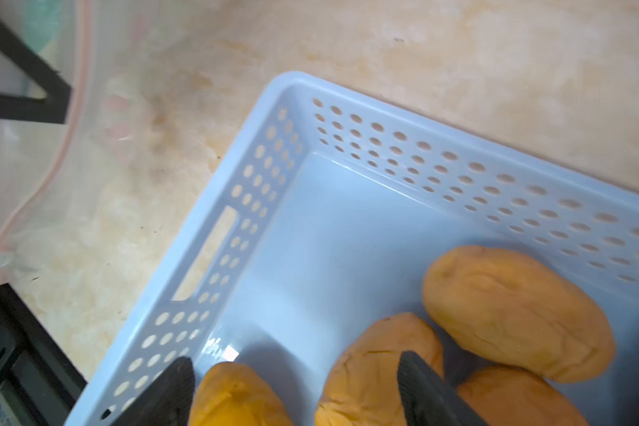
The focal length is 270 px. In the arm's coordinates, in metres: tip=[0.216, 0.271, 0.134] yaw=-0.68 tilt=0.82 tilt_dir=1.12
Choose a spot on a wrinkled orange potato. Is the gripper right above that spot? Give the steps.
Wrinkled orange potato: pixel (510, 310)
Going straight down, the gripper lands at: (334, 342)
Gap right in the image ≈ 0.100 m
Gap up in the image ≈ 0.020 m
Image right, in the arm's axes = (cos(yaw), sin(yaw)) = (cos(-0.68), sin(-0.68)) = (0.778, -0.629)
Image up, in the arm's axes = (-sin(yaw), cos(yaw)) = (0.629, 0.778)
Move = gap right × image right + gap up × image up = 0.100 × (0.778, -0.629) + 0.020 × (0.629, 0.778) = (0.090, -0.047) m
Goal = tip + move = (0.216, 0.271) + (0.090, -0.047) = (0.306, 0.224) m
Distance to move = √(0.090² + (-0.047)²) = 0.102 m
Lined up (within 0.02 m)? 0.102 ≥ 0.02, so no
